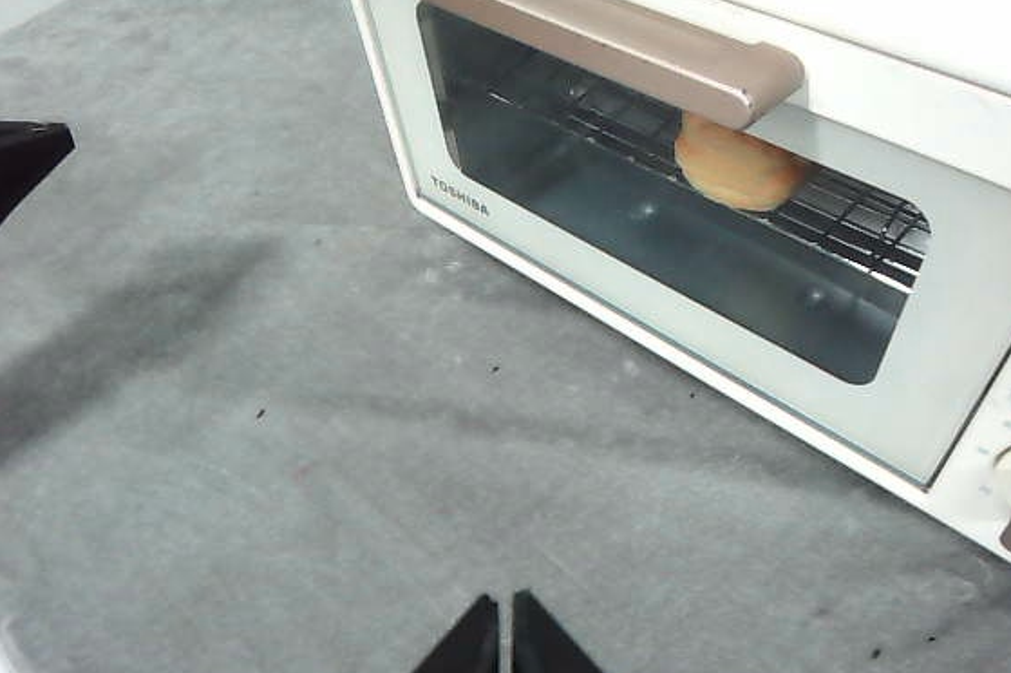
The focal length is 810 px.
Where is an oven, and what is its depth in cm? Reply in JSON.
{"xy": [930, 172], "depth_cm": 22.3}
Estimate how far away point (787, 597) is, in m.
0.33
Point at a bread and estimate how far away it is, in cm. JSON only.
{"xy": [736, 169], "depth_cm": 29.8}
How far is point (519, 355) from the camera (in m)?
0.42
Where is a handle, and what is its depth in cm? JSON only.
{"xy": [706, 73], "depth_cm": 22.3}
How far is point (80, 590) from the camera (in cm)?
37.5
